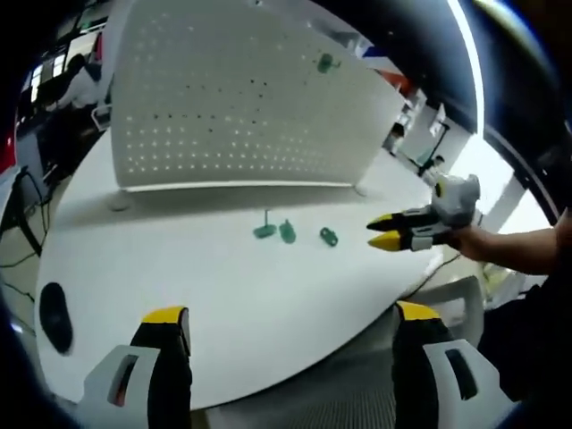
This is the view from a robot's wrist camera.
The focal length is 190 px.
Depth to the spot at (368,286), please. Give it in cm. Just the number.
33.3
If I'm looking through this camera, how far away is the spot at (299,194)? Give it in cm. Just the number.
48.4
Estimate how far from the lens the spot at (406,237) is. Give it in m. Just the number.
0.234
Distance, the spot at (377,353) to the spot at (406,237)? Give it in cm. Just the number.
20.1
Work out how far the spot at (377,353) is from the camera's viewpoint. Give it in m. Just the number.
0.235
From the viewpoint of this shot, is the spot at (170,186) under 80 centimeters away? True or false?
true
